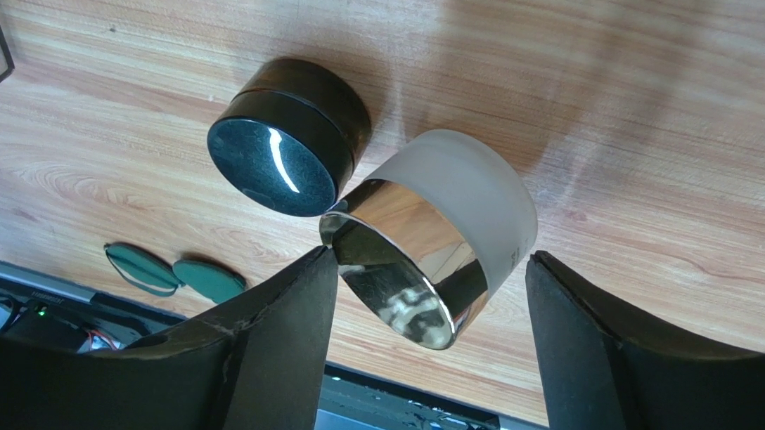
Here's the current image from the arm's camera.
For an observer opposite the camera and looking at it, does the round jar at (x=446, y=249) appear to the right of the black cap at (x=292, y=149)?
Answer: no
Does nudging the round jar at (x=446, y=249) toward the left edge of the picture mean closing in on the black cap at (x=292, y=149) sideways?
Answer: yes
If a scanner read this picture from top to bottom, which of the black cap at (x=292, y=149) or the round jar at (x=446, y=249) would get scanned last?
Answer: the round jar
